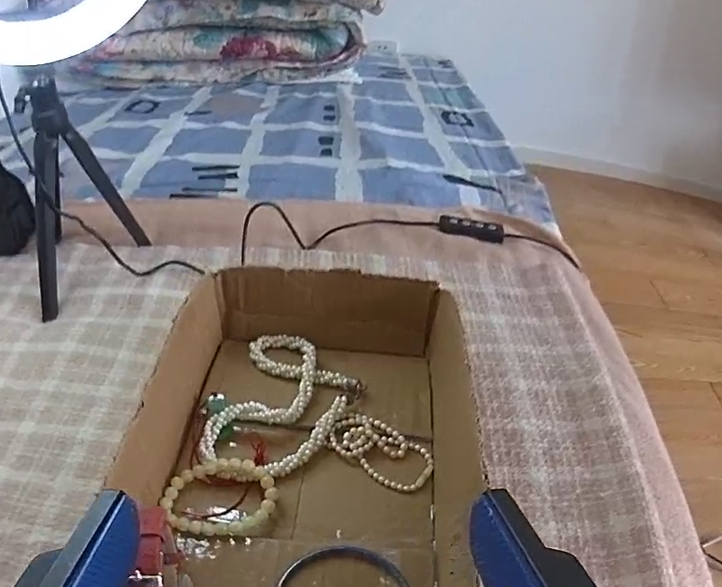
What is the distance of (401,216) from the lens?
1.941 ft

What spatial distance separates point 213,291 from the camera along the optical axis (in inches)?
14.96

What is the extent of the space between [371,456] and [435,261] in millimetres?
241

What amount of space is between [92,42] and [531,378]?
0.410 meters

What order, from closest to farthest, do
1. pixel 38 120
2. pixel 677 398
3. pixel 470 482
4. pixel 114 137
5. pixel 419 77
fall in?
1. pixel 470 482
2. pixel 38 120
3. pixel 114 137
4. pixel 677 398
5. pixel 419 77

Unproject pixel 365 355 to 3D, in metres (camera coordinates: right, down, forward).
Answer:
(0.003, 0.045, 0.400)

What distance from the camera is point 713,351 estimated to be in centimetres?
99.9

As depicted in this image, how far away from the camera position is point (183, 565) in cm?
25.2

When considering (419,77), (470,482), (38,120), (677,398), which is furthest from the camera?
(419,77)

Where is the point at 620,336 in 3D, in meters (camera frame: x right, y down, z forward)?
(0.511, 0.072, 1.011)

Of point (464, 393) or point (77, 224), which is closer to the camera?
point (464, 393)

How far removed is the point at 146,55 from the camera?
103.4 cm

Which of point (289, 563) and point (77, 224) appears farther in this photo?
point (77, 224)

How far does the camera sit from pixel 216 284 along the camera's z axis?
1.254ft

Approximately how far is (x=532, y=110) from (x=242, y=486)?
1576 millimetres

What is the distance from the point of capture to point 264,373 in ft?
1.233

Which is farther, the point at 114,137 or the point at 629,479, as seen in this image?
the point at 114,137

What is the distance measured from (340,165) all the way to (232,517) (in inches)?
21.60

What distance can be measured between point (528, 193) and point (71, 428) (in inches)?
23.96

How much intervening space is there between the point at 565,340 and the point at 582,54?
1386 millimetres

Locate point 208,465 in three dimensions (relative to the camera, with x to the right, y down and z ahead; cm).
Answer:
(-8.6, 9.8, 29.9)

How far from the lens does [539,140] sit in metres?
1.652

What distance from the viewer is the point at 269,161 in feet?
2.465
